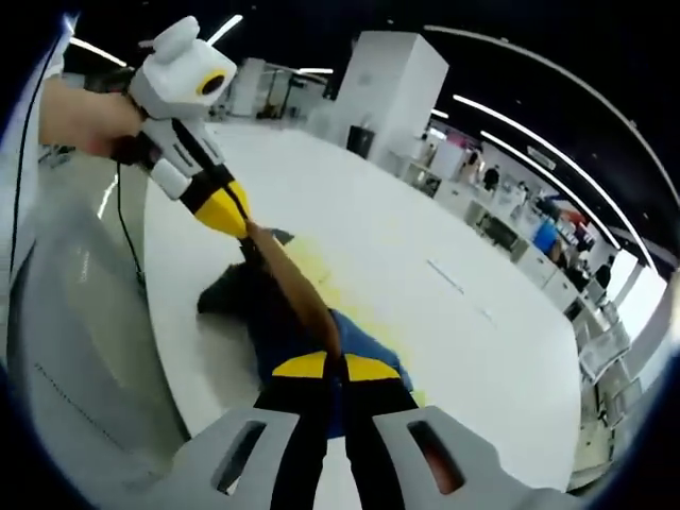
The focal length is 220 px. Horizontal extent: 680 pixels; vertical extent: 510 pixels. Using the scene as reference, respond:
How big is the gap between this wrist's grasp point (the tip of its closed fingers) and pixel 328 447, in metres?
0.152

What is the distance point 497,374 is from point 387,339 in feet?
0.824

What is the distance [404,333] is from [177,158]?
0.366 m

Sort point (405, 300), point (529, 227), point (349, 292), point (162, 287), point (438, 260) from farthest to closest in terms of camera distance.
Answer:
point (529, 227) → point (438, 260) → point (405, 300) → point (349, 292) → point (162, 287)

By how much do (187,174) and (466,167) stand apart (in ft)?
16.341

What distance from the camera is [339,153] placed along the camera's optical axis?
1299mm

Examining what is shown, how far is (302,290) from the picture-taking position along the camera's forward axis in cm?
14.1

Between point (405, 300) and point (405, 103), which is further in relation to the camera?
point (405, 103)

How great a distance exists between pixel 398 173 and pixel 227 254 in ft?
10.606

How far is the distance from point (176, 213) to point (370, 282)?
426 mm

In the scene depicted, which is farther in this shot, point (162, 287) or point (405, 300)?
point (405, 300)

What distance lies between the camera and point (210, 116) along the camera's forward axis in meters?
4.283

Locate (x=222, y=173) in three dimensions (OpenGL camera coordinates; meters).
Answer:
(-0.103, 0.074, -0.176)

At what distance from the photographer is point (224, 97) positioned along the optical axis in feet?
14.810

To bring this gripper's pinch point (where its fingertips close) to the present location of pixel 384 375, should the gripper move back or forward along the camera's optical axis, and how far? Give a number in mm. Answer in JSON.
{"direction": "back", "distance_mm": 44}

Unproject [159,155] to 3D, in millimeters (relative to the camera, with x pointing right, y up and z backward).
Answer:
(-128, 72, -114)

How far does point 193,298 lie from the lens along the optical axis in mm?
263

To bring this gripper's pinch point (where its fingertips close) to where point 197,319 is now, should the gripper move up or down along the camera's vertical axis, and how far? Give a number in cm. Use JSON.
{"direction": "down", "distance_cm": 2.7}

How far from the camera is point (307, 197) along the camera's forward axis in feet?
2.054

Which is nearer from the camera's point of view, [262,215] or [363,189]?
[262,215]

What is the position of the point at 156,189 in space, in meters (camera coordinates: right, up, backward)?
(-0.465, 0.170, -0.429)

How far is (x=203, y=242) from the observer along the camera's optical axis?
35.0 cm

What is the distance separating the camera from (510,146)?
15.292 feet

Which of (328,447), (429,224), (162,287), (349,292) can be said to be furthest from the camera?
(429,224)

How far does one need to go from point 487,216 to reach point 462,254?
9.140 feet

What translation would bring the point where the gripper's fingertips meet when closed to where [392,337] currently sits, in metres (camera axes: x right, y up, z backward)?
(0.075, -0.070, -0.194)

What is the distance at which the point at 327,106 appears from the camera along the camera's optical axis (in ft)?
9.992
